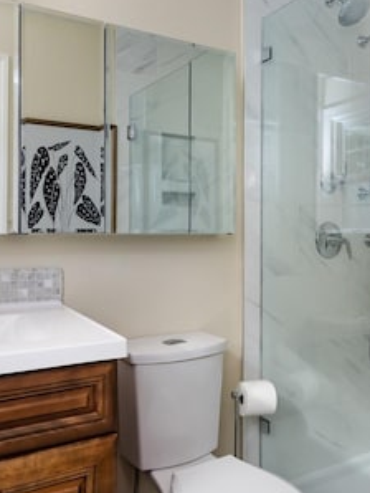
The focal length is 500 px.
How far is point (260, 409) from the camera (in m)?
2.012
